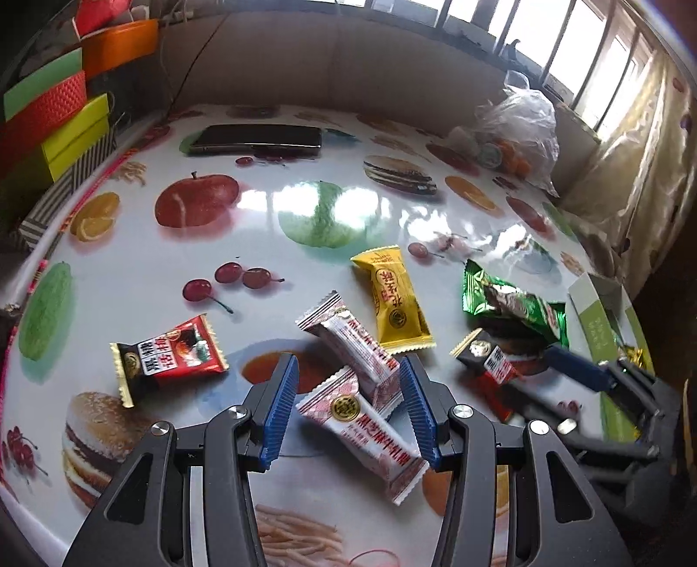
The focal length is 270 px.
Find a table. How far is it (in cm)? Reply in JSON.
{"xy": [131, 265], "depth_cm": 15.2}
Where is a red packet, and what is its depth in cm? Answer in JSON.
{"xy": [168, 356], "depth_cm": 11.6}
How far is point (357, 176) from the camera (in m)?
0.267
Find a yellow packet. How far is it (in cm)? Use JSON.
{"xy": [392, 300], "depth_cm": 16.1}
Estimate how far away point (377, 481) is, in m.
0.115
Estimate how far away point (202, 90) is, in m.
0.329
